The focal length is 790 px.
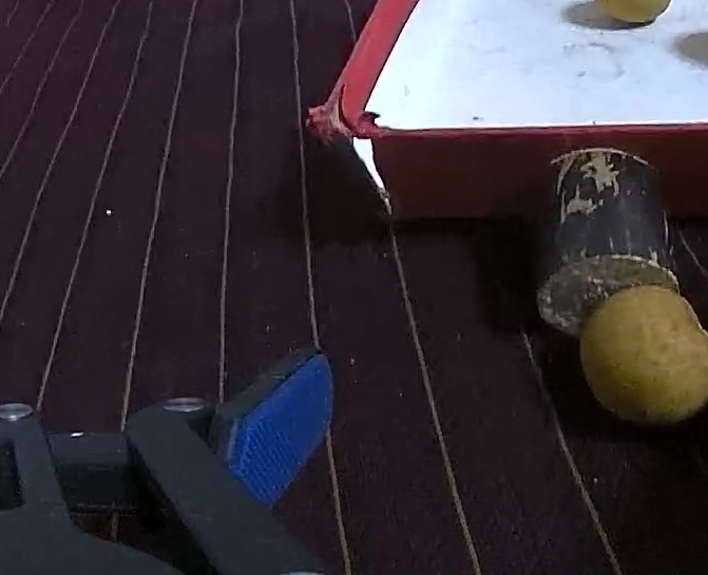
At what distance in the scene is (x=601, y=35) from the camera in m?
0.273

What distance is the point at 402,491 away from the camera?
0.523 ft

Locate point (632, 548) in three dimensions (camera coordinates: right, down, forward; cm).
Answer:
(4.9, 5.0, 13.6)

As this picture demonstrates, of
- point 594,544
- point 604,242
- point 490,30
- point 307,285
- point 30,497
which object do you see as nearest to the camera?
point 30,497

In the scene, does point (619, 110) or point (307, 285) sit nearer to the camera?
point (307, 285)

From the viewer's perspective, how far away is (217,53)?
1.070ft

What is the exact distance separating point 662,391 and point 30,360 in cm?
16.3

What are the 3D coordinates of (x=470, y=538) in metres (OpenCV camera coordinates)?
(0.021, 0.049, 0.147)

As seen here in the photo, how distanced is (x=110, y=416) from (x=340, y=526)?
68 millimetres

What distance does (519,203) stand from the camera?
0.646 ft

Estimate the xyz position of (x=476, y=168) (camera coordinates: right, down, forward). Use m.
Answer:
(0.030, -0.029, 0.191)

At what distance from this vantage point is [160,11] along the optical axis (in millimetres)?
377

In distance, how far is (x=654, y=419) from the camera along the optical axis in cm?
14.7

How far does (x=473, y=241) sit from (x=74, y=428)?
0.115 metres

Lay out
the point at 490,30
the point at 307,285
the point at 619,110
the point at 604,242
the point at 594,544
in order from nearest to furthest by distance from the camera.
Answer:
the point at 594,544 < the point at 604,242 < the point at 307,285 < the point at 619,110 < the point at 490,30

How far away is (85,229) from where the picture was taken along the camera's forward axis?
249 millimetres

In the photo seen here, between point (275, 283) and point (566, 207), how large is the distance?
0.271ft

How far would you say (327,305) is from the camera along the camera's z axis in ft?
0.670

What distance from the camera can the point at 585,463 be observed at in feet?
0.502

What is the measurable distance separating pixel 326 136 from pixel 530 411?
8.4 cm

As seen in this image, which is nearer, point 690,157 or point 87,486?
point 87,486

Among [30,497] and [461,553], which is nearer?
[30,497]

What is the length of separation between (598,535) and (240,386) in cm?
9.1
